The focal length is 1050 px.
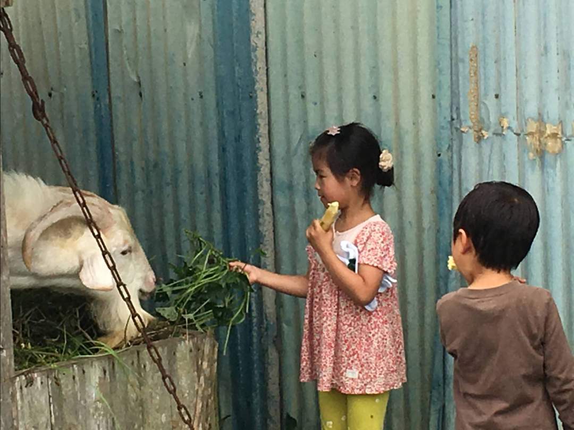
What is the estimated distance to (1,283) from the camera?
280 cm

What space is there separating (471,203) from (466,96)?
1154 mm

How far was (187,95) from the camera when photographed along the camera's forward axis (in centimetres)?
462

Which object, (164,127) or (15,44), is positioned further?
(164,127)

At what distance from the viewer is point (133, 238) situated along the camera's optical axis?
3.75 m

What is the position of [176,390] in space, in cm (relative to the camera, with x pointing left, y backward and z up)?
(39, -372, -62)

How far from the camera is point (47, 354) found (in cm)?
350

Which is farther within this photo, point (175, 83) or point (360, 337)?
point (175, 83)

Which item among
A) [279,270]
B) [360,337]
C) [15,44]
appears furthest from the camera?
[279,270]

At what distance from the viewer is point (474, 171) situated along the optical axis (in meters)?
4.05

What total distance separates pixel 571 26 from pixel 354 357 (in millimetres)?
1424

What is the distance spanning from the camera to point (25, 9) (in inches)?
193

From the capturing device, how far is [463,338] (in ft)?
9.70

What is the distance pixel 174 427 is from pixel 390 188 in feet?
4.27

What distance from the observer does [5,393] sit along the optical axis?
9.32 ft

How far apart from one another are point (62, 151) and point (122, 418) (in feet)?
5.70

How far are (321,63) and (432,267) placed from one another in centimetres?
95

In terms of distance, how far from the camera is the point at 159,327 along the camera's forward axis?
3840 mm

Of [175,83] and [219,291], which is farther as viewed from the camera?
[175,83]

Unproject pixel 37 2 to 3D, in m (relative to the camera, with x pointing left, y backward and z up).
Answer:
(1.16, -4.88, 0.99)

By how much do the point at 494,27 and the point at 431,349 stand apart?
1.30 meters

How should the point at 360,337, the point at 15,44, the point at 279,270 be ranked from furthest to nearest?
the point at 279,270
the point at 360,337
the point at 15,44

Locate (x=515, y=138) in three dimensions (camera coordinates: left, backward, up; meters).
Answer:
(-0.86, -3.94, 0.29)
